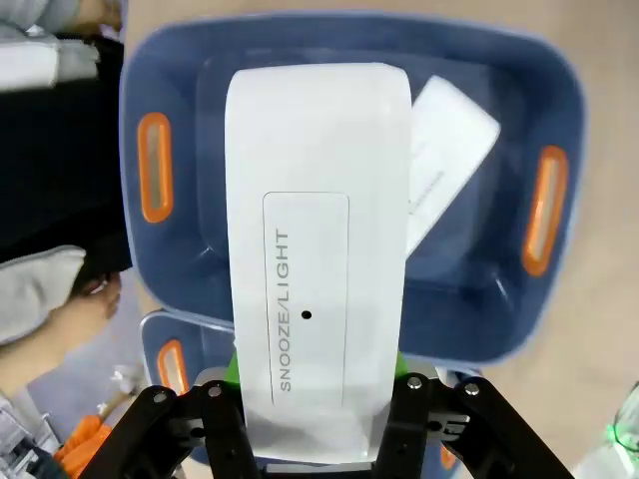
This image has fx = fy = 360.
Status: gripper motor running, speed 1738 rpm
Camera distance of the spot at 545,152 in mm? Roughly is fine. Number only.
192

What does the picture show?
A robot-style gripper is holding a white device labelled SNOOZE/LIGHT above a blue bin.

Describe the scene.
A gripper holds a white rectangular device over a blue bin with orange-trimmed handles, and another white item lies in the bin. Part of a second blue bin shows below it, on a light tan surface. A person in dark clothing is partly visible on the left.

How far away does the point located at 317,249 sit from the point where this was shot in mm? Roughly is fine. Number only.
88

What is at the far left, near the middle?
Part of a person in dark clothing

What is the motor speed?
The motor speed is 1738 rpm.

